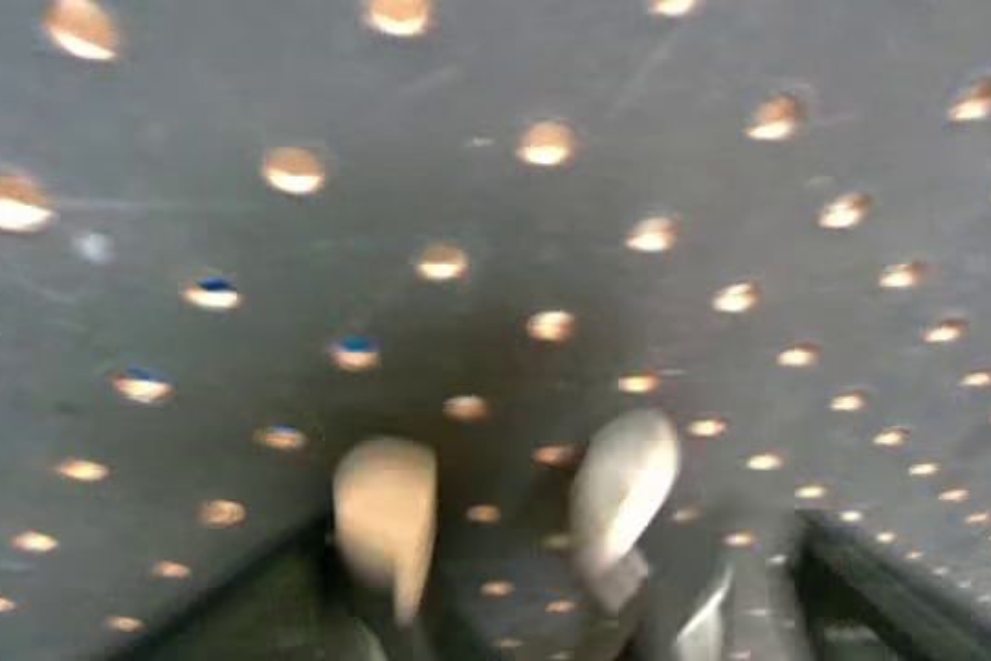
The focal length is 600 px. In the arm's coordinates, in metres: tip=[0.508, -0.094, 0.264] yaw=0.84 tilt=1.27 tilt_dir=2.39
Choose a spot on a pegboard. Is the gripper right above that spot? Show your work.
Pegboard: at (744, 202)
Going straight down, the gripper lands at: (544, 626)
Error right in the picture ≈ 0.023 m
Error up in the picture ≈ 0.024 m
Picture right, in the arm's axes = (cos(yaw), sin(yaw)) = (cos(0.84), sin(0.84)) = (0.667, 0.745)
Picture up, in the arm's axes = (-sin(yaw), cos(yaw)) = (-0.745, 0.667)
Move = error right × picture right + error up × picture up = 0.023 × (0.667, 0.745) + 0.024 × (-0.745, 0.667) = (-0.003, 0.033) m
Goal = tip + move = (0.508, -0.094) + (-0.003, 0.033) = (0.505, -0.061) m
Length of the move = √((-0.003)² + 0.033²) = 0.033 m
Lined up (within 0.02 m)? 0.033 ≥ 0.02, so no
